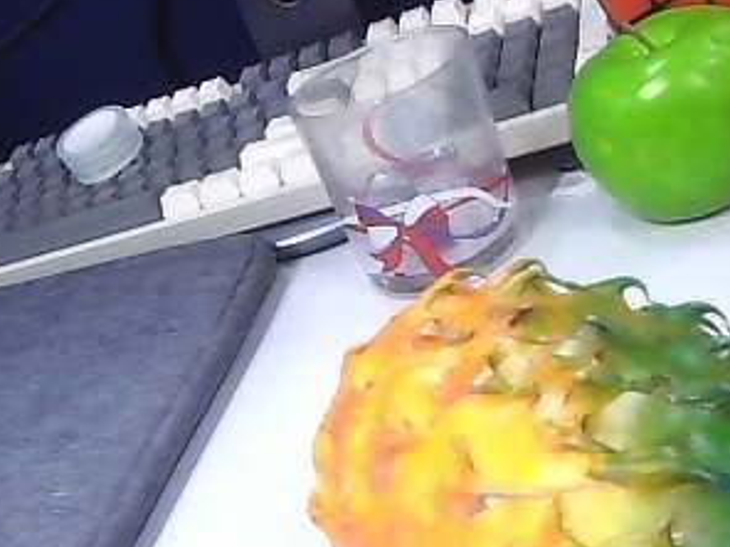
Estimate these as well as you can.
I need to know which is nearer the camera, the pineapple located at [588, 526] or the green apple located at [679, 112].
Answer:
The pineapple is the nearer one.
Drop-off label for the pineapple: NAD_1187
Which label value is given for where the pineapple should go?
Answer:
The pineapple should go to NAD_1187.
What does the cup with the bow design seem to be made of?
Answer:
It seems to be made of clear glass or plastic.
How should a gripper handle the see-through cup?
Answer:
Gently, by its sides, keeping it upright.
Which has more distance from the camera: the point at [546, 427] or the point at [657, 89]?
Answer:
The point at [657, 89] is farther.
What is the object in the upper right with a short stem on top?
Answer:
It is a green apple.
